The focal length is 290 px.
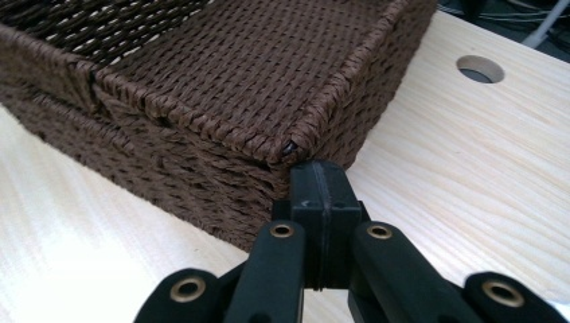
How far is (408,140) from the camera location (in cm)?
25.6

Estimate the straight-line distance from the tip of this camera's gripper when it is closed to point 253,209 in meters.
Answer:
0.041

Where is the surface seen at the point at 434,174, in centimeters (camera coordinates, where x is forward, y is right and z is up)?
(23.6, 12.2, -1.0)

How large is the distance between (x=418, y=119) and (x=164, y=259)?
0.796ft

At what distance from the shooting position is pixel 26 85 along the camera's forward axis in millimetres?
179

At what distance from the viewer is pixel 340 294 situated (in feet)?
0.593

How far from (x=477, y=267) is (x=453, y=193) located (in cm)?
5.6

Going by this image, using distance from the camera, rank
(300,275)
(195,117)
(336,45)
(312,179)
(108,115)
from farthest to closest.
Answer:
(336,45) > (108,115) > (195,117) > (312,179) > (300,275)

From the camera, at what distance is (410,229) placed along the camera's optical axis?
207 mm

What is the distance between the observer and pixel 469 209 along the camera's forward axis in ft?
0.713

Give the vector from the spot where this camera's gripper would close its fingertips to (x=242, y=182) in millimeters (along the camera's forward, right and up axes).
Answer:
(6, -26, -2)

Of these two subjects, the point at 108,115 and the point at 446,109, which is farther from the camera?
the point at 446,109

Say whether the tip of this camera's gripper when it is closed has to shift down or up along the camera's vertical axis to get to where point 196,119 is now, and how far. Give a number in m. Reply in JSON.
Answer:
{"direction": "up", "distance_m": 0.023}

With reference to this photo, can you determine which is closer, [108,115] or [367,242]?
[367,242]

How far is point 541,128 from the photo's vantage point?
269 mm

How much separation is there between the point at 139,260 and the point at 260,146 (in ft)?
0.475

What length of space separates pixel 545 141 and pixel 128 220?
0.353 metres

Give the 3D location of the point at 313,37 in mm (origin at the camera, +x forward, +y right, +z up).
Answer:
(335, 34, 143)

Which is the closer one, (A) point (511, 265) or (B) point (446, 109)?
(A) point (511, 265)

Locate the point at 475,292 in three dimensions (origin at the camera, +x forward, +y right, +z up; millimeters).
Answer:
(53, 35, -24)

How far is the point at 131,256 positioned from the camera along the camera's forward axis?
19.2 cm

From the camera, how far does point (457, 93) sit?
29.5cm

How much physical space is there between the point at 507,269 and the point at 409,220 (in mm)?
67

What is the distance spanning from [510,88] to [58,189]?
1.399 feet

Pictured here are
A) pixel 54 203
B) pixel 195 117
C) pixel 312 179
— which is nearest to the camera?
pixel 312 179

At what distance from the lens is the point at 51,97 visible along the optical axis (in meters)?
0.176

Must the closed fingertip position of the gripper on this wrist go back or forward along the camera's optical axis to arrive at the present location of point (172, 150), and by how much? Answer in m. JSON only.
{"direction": "forward", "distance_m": 0.030}
